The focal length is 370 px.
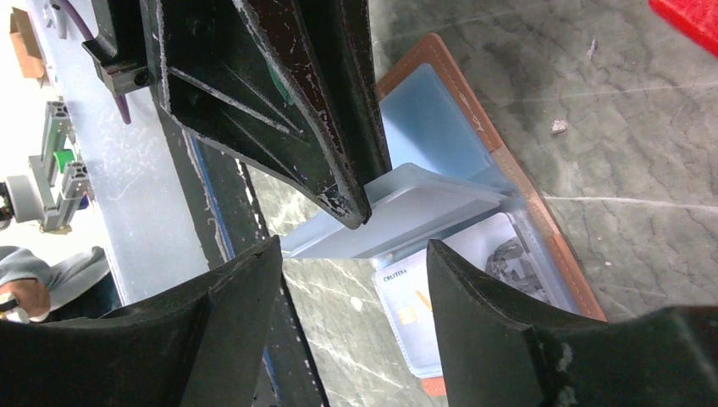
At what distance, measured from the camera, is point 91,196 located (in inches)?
26.96

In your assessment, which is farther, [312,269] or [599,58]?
[312,269]

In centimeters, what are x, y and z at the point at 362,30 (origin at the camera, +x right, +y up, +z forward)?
(-0.1, 5.5, 11.8)

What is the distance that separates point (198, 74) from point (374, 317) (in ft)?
0.571

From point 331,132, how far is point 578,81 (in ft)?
0.315

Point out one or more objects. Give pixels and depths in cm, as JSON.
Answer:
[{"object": "grey-white credit card", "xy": [419, 319], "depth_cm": 19.3}]

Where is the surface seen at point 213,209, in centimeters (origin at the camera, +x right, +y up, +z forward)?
(-14.3, -0.8, 34.4)

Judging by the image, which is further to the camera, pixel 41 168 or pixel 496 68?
pixel 41 168

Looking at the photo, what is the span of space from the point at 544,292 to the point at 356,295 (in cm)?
11.9

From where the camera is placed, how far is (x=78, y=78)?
0.579m

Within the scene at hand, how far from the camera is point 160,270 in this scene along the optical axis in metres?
0.489

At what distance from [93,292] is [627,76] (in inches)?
45.61

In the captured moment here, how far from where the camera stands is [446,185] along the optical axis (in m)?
0.130

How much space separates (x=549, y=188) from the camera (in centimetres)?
15.1

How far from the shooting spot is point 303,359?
0.299m

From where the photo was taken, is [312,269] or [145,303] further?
[312,269]

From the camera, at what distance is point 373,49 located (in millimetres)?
195

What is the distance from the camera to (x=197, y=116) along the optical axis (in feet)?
0.441
